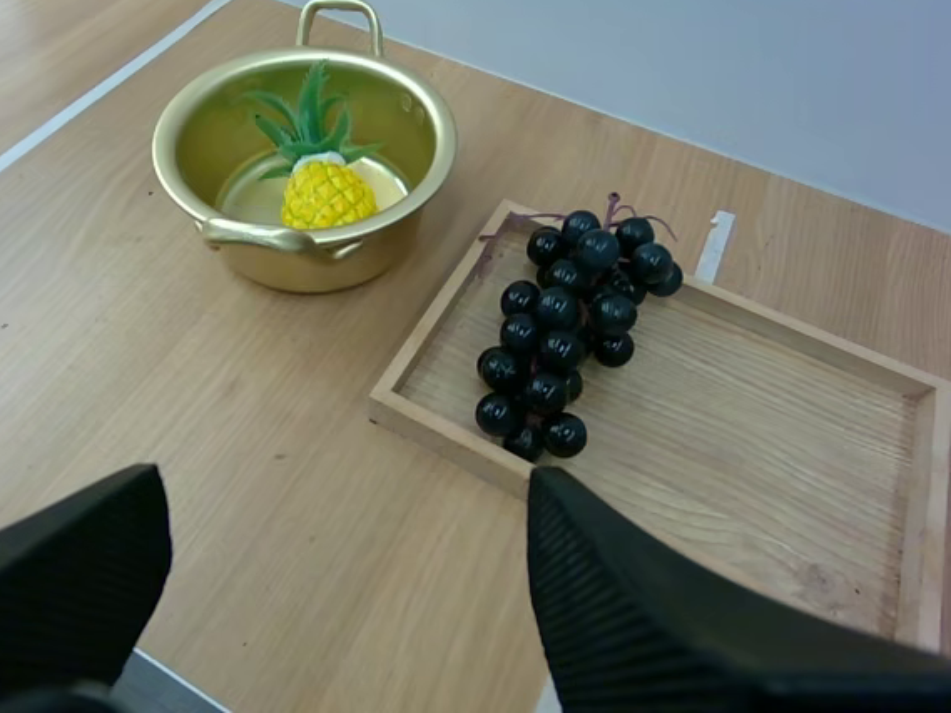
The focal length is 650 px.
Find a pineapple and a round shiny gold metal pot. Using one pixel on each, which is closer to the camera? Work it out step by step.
Pineapple: at (325, 196), depth ~ 35.3 cm
Round shiny gold metal pot: at (206, 136), depth ~ 38.8 cm
Depths: 35.3 < 38.8
Closer: pineapple
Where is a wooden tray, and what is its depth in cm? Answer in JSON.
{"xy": [778, 450], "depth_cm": 32.8}
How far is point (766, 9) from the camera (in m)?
0.390
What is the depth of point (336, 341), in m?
0.366
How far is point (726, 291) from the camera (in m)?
0.399
